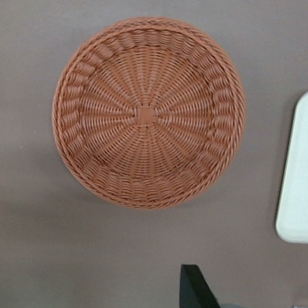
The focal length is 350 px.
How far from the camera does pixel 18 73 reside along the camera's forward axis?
0.55 m

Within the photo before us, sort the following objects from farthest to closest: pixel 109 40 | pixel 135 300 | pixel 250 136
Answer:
1. pixel 135 300
2. pixel 250 136
3. pixel 109 40

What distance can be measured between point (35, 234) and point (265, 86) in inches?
18.75

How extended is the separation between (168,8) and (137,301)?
52.8 centimetres

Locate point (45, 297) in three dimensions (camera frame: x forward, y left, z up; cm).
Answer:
(64.5, 21.1, -28.1)

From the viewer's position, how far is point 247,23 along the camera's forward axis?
0.56 meters

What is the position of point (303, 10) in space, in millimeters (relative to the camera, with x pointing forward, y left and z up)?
(569, -227, 222)

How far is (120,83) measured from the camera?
0.55m

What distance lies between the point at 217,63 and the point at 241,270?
0.38 m

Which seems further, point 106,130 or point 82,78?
point 106,130

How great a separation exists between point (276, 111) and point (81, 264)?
17.31 inches

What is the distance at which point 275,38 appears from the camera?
1.884 ft

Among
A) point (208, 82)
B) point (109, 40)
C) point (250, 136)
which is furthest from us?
point (250, 136)

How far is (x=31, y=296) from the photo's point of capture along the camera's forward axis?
2.108 feet

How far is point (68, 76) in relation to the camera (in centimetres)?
50.5

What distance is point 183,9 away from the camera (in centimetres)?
55.1

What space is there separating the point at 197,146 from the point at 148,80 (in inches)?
5.37

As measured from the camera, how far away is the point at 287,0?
22.19 inches

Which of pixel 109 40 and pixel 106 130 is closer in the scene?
pixel 109 40

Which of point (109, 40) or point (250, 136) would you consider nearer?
point (109, 40)

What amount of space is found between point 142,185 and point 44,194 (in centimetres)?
17.9

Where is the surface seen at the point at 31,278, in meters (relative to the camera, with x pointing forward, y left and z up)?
(0.634, 0.236, -0.240)

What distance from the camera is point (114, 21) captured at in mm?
546
